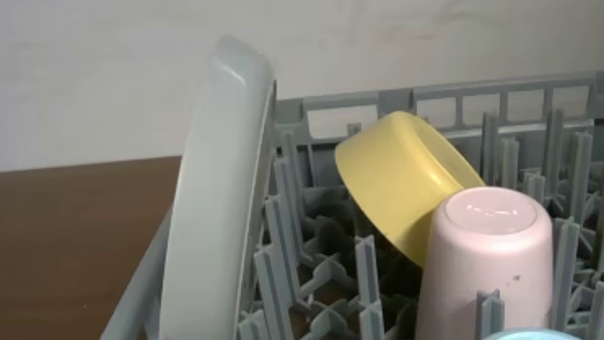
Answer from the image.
Give an estimate of the distance between the surface at (x=78, y=103) and the surface at (x=142, y=74).
About 0.085 m
Is the surface at (x=78, y=103) in front of the surface at (x=218, y=111), as seen from the camera? Reply YES or NO.
NO
how far away is the surface at (x=520, y=176) from the camera in this shot
About 0.461 m
